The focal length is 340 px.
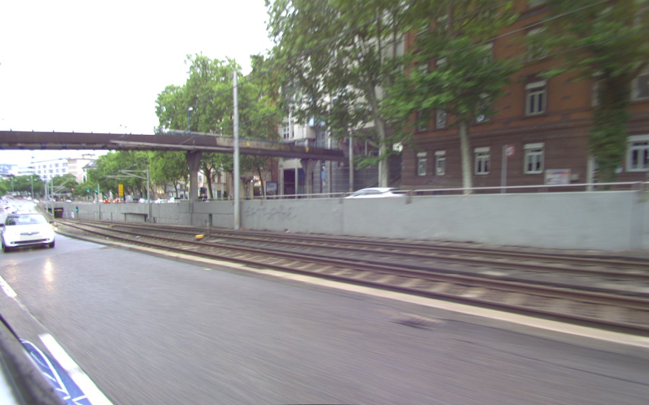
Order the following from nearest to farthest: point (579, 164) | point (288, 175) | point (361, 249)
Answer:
point (361, 249) → point (579, 164) → point (288, 175)

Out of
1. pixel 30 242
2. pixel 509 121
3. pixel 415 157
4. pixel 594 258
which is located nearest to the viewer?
pixel 594 258

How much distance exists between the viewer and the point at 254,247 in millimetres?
12913

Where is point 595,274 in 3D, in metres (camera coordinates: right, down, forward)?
(5.46, 1.41, 6.67)

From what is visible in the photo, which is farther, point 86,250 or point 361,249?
point 86,250

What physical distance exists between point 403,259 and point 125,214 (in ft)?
162

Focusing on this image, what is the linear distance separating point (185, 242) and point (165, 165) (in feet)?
143

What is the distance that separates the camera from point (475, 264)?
27.1ft

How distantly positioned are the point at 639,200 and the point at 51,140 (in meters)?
27.5

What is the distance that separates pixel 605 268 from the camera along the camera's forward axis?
758cm

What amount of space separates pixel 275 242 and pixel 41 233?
1045 cm

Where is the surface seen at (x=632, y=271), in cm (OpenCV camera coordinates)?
(673, 147, 724)

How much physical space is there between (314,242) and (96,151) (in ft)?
60.3

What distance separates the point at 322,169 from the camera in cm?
4363

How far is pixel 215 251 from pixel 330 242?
4.54 meters

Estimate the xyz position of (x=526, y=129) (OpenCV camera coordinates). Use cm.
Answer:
(1368, -463, 2231)

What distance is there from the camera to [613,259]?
26.9 ft

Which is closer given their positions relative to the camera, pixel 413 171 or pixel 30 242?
pixel 30 242

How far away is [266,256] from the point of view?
1127 centimetres

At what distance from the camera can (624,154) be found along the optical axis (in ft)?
50.3

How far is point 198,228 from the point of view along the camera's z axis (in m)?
26.2

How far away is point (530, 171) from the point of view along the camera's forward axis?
2260 centimetres
